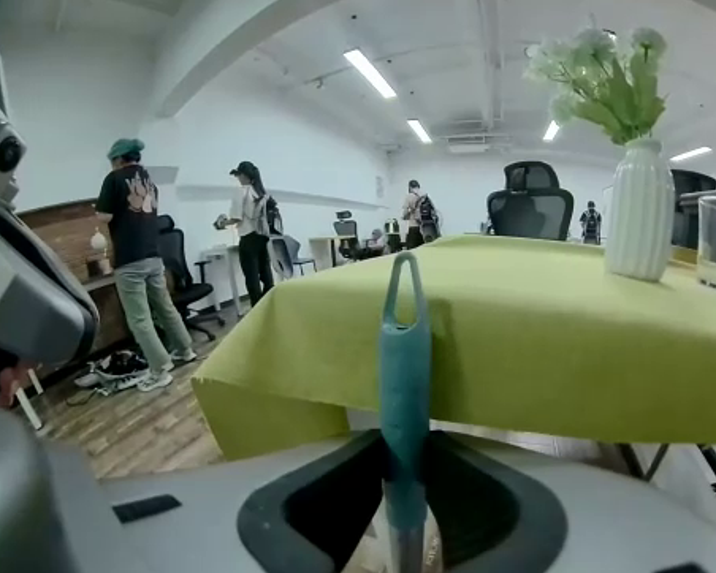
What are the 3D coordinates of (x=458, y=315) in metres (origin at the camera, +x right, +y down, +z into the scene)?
(0.039, 0.011, 0.086)

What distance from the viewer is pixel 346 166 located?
190.10 inches

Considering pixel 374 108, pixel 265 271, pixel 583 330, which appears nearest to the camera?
pixel 583 330

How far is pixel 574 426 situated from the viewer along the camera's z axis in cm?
5.9

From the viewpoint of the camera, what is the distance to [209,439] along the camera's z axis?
94.8 cm

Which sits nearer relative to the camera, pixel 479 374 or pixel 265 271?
pixel 479 374

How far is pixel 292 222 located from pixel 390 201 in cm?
301.4

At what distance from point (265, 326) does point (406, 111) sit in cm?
560.9

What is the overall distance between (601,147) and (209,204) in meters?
7.235

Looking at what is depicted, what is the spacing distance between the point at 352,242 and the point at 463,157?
3389 mm

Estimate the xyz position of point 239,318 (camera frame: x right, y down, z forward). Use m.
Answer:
(-1.325, 0.337, 2.604)

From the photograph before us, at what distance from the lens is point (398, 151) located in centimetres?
579.2

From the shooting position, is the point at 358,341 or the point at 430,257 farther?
the point at 430,257

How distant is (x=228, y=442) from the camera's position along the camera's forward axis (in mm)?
135

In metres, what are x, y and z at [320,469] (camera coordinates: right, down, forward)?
(-0.015, 0.061, 0.068)

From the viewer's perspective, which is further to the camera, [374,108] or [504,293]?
[374,108]

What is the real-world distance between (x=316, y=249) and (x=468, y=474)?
4.575m

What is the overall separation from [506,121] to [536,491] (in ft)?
20.984

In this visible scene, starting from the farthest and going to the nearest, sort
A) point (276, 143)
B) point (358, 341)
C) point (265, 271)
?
point (276, 143) → point (265, 271) → point (358, 341)

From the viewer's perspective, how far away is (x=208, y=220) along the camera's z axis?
9.133 feet

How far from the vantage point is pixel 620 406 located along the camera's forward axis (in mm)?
50

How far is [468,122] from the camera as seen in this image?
4546 mm

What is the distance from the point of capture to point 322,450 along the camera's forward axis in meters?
0.080
